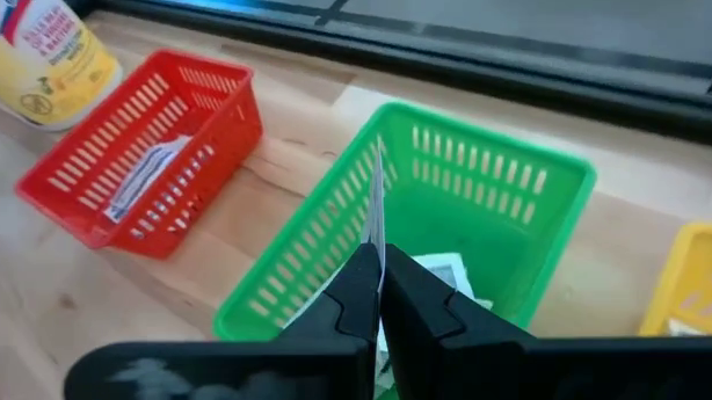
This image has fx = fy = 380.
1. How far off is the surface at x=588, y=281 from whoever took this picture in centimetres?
About 19.5 centimetres.
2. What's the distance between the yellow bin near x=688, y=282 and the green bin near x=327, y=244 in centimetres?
About 16.2 centimetres.
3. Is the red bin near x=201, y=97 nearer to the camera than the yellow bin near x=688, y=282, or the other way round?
The yellow bin.
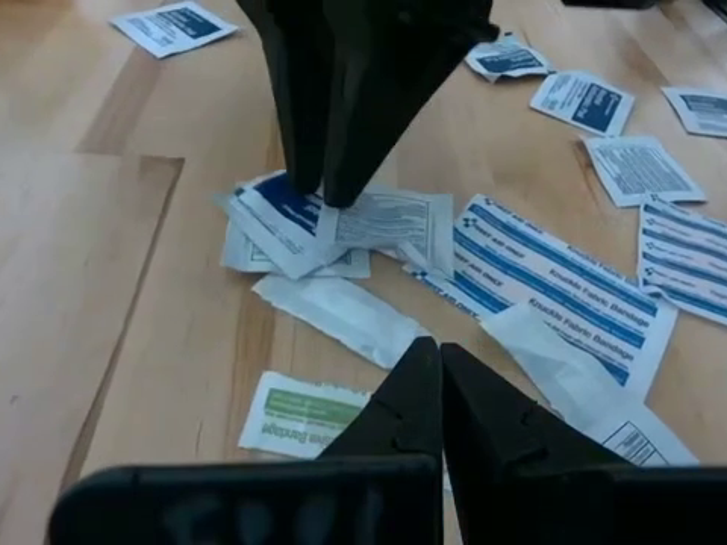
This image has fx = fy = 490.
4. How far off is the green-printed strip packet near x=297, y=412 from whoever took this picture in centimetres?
About 13.8 centimetres.
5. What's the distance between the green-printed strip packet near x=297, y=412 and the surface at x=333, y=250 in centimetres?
About 6.2 centimetres.
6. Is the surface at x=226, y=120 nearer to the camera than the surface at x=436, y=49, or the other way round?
The surface at x=436, y=49.
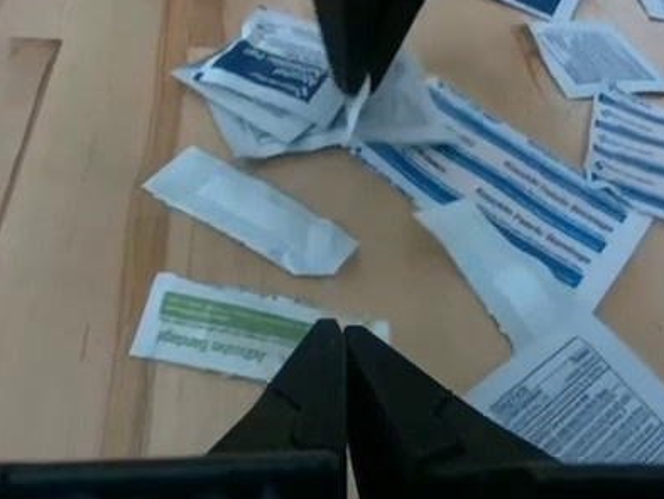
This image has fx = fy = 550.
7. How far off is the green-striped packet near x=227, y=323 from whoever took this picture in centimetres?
About 13.2 centimetres.
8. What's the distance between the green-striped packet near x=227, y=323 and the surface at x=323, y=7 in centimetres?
About 9.1 centimetres.
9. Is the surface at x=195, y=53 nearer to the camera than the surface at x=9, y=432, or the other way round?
The surface at x=9, y=432.
